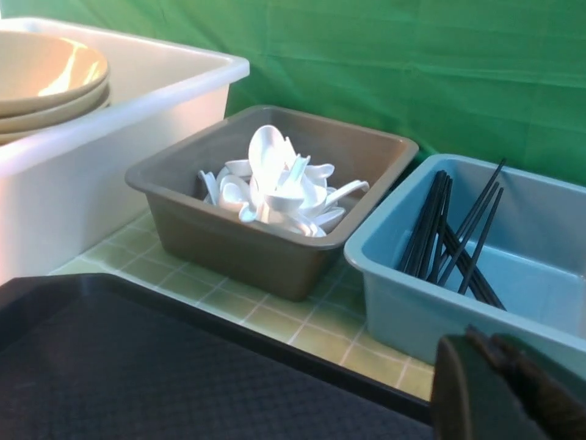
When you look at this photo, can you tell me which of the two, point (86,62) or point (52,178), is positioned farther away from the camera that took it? Point (86,62).
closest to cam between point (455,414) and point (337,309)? Point (455,414).
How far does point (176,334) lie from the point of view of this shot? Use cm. 43.6 centimetres.
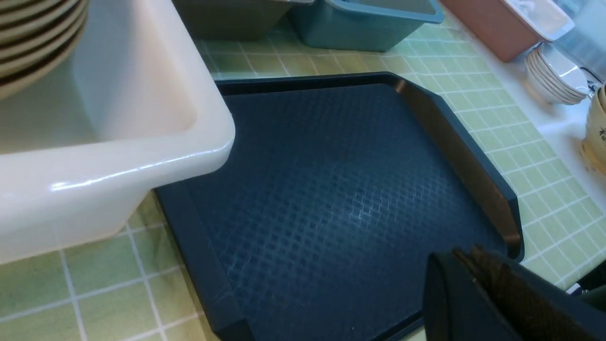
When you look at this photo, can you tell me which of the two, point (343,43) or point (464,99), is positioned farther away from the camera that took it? Point (464,99).
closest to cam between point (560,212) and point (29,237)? Point (29,237).
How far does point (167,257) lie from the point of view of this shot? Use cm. 33.0 centimetres.
